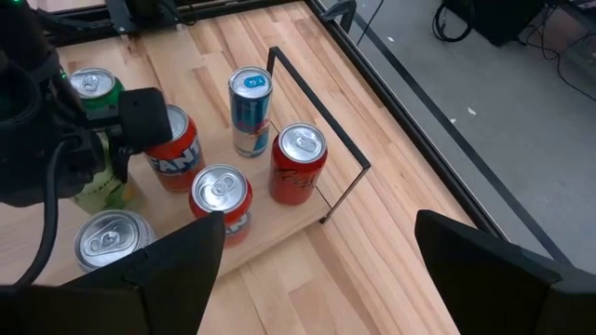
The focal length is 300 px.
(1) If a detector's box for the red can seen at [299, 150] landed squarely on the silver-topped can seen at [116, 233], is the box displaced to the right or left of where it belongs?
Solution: left
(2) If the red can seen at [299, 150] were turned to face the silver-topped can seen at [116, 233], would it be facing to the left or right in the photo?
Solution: left
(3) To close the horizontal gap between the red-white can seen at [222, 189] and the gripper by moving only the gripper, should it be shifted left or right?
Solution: left
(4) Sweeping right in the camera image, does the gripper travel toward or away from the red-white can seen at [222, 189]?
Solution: away from
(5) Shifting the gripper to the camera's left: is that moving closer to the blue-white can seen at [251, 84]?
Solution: yes
